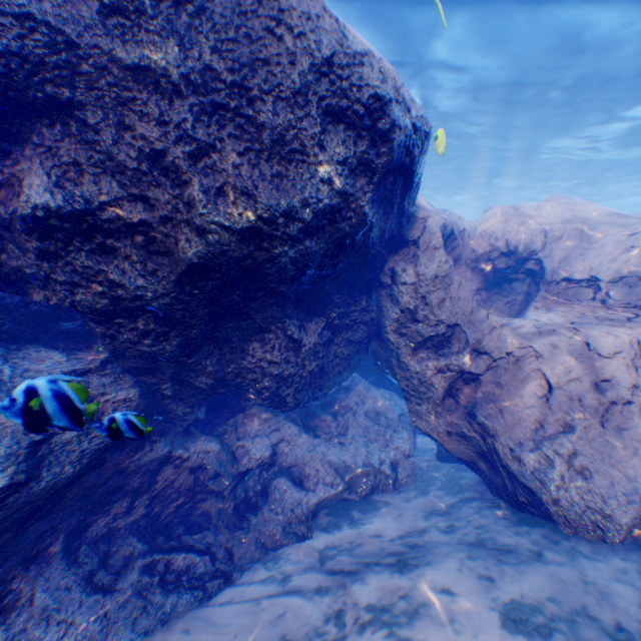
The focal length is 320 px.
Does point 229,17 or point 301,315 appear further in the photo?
point 301,315

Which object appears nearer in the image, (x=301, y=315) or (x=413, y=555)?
(x=413, y=555)

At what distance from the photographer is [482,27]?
10.3 m

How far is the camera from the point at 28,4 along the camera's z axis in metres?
2.56

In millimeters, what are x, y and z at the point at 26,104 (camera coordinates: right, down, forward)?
(-2542, -1866, 2771)

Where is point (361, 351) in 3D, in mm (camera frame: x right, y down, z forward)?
(857, 646, 6773)

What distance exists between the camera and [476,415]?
5.13 m

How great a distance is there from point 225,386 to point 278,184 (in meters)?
3.03

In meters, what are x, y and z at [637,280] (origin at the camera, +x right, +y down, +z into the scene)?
(5.46, -0.68, 5.52)

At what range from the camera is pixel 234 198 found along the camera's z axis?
10.7ft

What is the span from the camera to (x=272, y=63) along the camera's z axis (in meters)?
3.13

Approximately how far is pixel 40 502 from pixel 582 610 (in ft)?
17.7

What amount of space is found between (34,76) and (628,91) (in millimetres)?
19042

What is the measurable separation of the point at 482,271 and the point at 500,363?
2719 millimetres

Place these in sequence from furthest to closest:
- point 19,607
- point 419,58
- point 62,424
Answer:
1. point 419,58
2. point 19,607
3. point 62,424

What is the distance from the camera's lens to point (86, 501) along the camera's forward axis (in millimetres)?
4062

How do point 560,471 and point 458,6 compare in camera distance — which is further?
point 458,6

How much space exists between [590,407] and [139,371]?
614 centimetres

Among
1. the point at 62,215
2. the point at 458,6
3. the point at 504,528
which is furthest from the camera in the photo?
the point at 458,6

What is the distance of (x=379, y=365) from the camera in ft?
22.8

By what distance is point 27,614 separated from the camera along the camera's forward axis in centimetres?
316

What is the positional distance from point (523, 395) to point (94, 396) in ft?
19.1

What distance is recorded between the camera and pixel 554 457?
4.23 m
